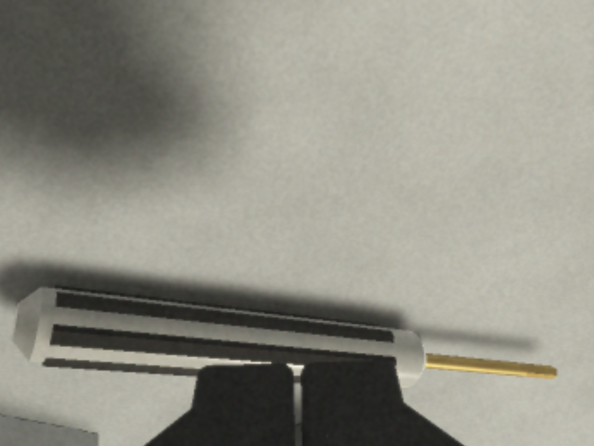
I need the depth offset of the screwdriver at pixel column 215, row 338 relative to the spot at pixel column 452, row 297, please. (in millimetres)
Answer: -23 mm
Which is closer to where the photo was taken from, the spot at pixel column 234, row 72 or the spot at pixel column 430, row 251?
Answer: the spot at pixel column 234, row 72
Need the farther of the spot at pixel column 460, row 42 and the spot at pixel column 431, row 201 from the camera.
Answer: the spot at pixel column 431, row 201
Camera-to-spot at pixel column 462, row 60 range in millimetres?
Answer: 93 mm
